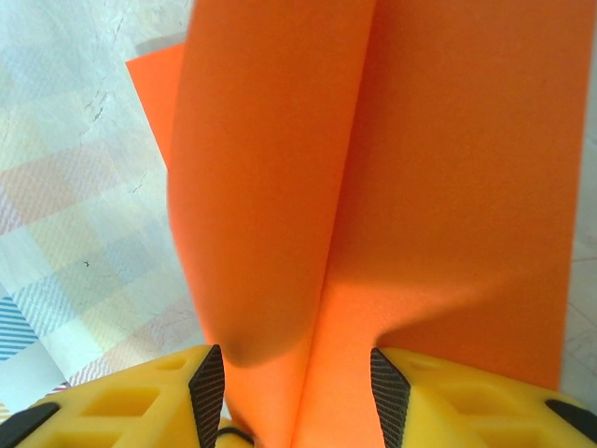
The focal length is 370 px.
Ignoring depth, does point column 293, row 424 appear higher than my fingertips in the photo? no
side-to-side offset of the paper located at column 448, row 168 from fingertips right 24 mm
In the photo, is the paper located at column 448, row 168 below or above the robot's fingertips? above
